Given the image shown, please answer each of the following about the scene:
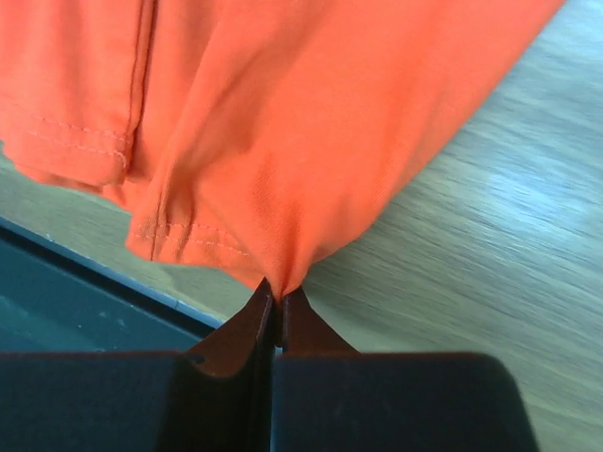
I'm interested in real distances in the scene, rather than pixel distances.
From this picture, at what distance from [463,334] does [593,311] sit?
1.68 inches

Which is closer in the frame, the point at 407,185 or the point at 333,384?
the point at 333,384

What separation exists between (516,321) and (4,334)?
0.272 m

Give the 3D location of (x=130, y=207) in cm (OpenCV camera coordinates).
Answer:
(-6.8, -0.7, 15.5)

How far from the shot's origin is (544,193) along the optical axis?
0.394 ft

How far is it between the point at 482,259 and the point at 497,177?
0.097ft

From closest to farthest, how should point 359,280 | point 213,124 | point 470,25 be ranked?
point 470,25 < point 213,124 < point 359,280

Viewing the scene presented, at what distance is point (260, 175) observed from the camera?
0.129 metres

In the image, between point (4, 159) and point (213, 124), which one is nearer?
point (213, 124)

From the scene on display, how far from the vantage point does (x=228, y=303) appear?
6.84 inches

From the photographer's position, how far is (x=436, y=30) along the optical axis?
0.336 ft

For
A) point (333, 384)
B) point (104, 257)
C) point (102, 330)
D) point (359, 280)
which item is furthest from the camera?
point (102, 330)

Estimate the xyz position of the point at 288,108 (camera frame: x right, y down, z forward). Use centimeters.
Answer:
(-0.4, -3.6, 12.2)

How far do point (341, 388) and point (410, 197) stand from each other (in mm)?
107

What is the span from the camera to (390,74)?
111mm

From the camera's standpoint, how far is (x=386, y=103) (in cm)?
11.4

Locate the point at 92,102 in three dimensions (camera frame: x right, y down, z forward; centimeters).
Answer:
(-7.0, -4.2, 13.2)

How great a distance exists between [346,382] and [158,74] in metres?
0.126

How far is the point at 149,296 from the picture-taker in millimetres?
185

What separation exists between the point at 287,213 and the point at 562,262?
91 millimetres

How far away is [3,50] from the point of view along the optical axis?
0.453 feet

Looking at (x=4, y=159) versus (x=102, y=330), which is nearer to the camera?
(x=4, y=159)

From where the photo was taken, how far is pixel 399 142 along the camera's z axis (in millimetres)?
115
